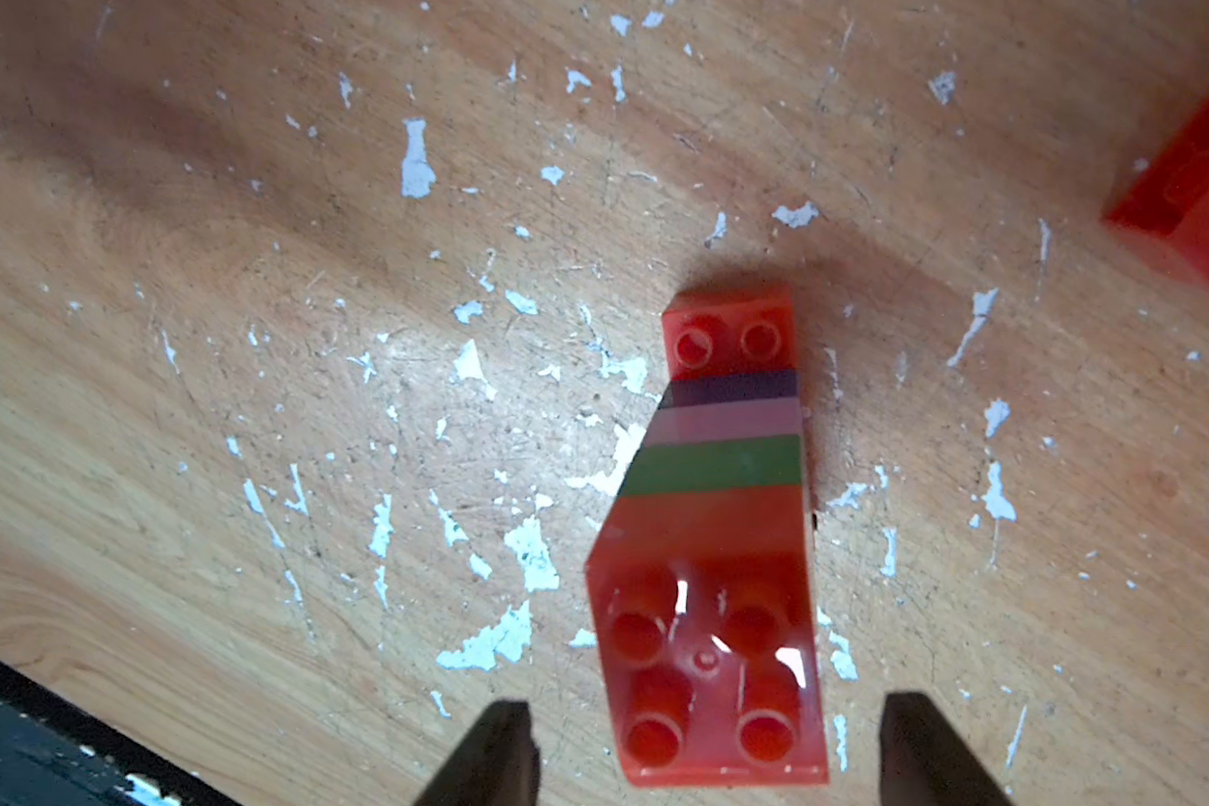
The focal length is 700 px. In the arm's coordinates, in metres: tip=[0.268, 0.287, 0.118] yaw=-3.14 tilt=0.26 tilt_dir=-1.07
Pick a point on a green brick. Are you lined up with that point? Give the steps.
Green brick: pixel (724, 464)
Spot straight below the gripper: (723, 670)
Gap right in the image ≈ -0.004 m
Gap up in the image ≈ 0.020 m
Image right, in the arm's axes = (cos(yaw), sin(yaw)) = (cos(-3.14), sin(-3.14)) = (-1.000, -0.002)
Image up, in the arm's axes = (-sin(yaw), cos(yaw)) = (0.002, -1.000)
Move = gap right × image right + gap up × image up = -0.004 × (-1.000, -0.002) + 0.020 × (0.002, -1.000) = (0.004, -0.020) m
Target = tip + move = (0.268, 0.287) + (0.004, -0.020) = (0.272, 0.267) m
Distance to move = √(0.004² + (-0.020)²) = 0.02040 m
Lined up (within 0.02 m)? 0.02040 ≥ 0.02, so no
